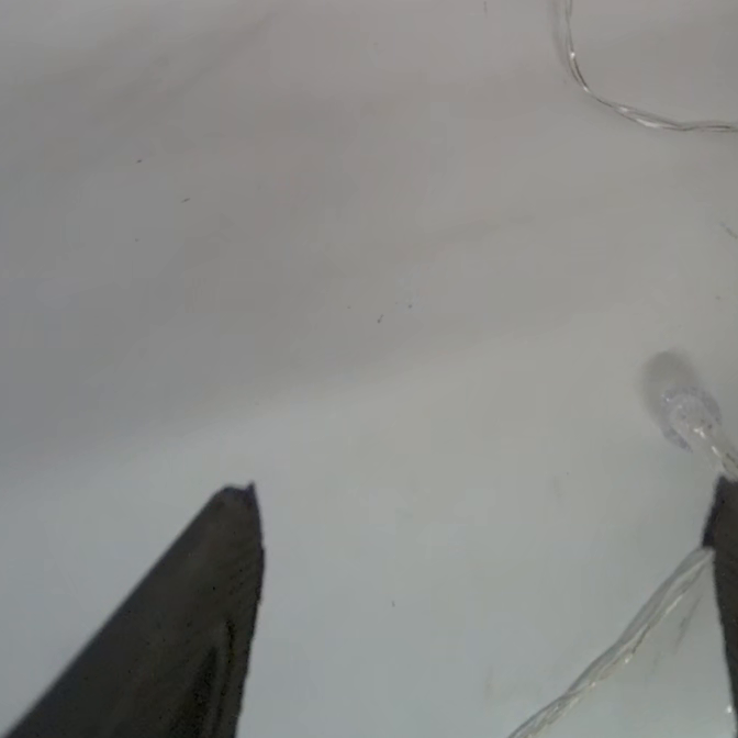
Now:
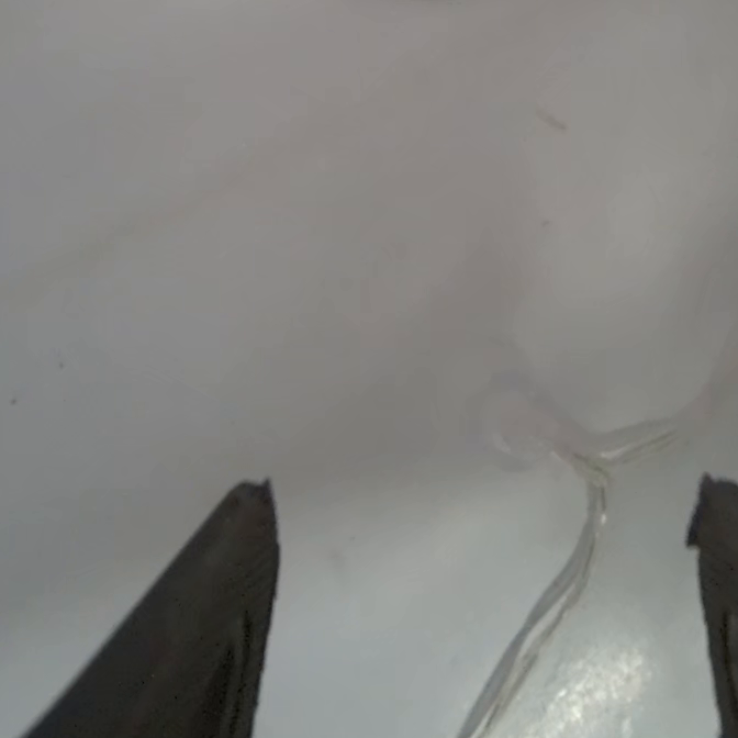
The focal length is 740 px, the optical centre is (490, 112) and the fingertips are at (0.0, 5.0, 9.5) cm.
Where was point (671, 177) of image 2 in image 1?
out of view
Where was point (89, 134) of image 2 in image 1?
[448, 172]
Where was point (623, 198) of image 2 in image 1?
out of view
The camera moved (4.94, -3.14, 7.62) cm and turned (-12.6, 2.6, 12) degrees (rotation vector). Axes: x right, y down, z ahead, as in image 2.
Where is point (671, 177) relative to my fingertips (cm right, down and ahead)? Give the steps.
In image 1: out of view, so can't triangulate
Depth by eye ≈ 14.9 cm
Right of the camera = (x - centre x) * depth / focal length = (671 - 490) * 14.9 / 740 = 3.6 cm
Down from the camera = (y - centre y) * depth / focal length = (177 - 112) * 14.9 / 740 = 1.3 cm
Offset = (right, down, depth) - fingertips = (3.6, 1.3, 14.9) - (0.0, 5.0, 9.5) = (3.6, -3.7, 5.4) cm
Would closing now pinch that exact spot? no
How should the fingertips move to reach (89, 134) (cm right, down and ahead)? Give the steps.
In image 1: (448, 172)
Lens distortion: small
With the camera's turn undone = (448, 172) rotated by (12.6, -2.6, -12) degrees = (410, 21)
Parallax in x = 410 - 89 = 321 px
Pixels from centre = 410 - 490 = -80 px
Depth = (focal length * move right - pixels from centre * move ahead) / parallax = (740 * 4.94 - (-80) * 7.62) / 321 = (3655.6 - (-609.6)) / 321 = 4265.2 / 321 = 13.3 cm
Right of the camera = (x - centre x) * depth / focal length = (89 - 490) * 13.3 / 740 = -7.2 cm
Down from the camera = (y - centre y) * depth / focal length = (134 - 112) * 13.3 / 740 = 0.4 cm
Offset = (right, down, depth) - fingertips = (-7.2, 0.4, 13.3) - (0.0, 5.0, 9.5) = (-7.2, -4.6, 3.8) cm
Would closing now pinch that exact spot? no
